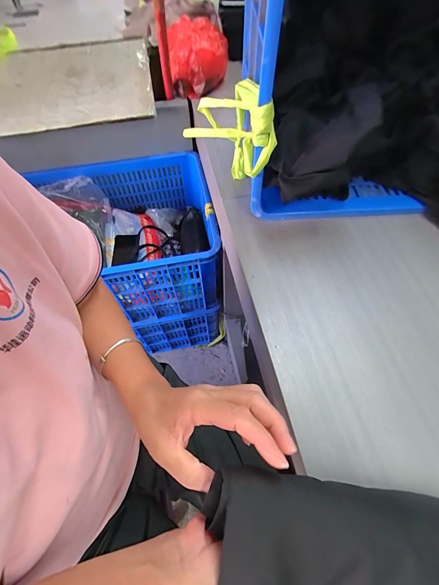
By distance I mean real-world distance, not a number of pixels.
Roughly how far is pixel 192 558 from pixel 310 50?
65.3 centimetres

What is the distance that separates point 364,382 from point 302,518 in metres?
0.251

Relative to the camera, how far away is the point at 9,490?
237 mm

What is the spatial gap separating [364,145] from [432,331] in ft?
1.152

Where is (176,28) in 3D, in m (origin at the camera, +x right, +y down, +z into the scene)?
(-0.113, -0.690, 0.763)

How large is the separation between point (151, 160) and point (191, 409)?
32.19 inches

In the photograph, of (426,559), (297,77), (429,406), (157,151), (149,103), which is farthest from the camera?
(157,151)

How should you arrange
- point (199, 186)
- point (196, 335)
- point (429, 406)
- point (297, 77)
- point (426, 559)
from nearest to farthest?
point (426, 559)
point (429, 406)
point (297, 77)
point (199, 186)
point (196, 335)

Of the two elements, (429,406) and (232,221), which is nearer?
(429,406)

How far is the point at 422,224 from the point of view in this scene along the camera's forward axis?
0.547m

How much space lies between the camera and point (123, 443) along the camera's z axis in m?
0.393

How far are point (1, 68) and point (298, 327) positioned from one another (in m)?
1.093

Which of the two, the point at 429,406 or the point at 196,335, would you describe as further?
the point at 196,335

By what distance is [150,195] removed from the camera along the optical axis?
982 millimetres

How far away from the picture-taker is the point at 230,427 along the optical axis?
0.236m

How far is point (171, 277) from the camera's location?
75.8cm

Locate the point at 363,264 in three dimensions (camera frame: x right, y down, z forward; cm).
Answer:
(25.2, -4.9, 51.2)

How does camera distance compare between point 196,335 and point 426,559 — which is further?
point 196,335

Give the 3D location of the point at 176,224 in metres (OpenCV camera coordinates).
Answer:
(-0.158, -0.250, 1.075)

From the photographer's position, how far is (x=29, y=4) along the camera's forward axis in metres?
1.072

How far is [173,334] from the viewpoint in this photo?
3.525 ft

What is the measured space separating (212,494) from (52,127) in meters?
0.860

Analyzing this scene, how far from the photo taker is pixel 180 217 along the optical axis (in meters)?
1.066
